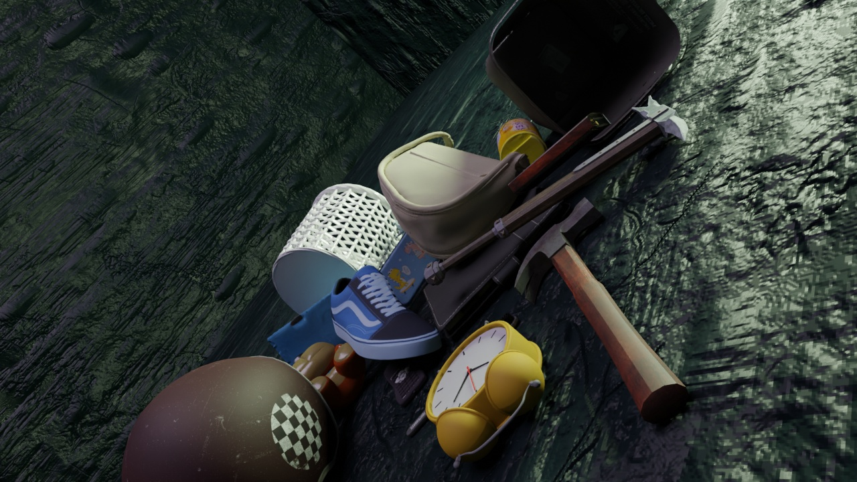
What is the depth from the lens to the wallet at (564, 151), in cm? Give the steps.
Edges: (511, 189), (604, 115)
Physical span across the view ≈ 14.0 cm
Apparent span = √((604 - 511)² + (189 - 115)²) = 119 px
Focal length ≈ 610 px
Distance = focal length × physical span / apparent span = 610 × 14.0 / 119 = 71.8 cm
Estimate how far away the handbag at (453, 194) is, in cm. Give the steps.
Edges: (409, 236), (525, 155)
Physical span across the view ≈ 19.6 cm
Apparent span = √((525 - 409)² + (236 - 155)²) = 141 px
Distance = focal length × physical span / apparent span = 610 × 19.6 / 141 = 84.8 cm
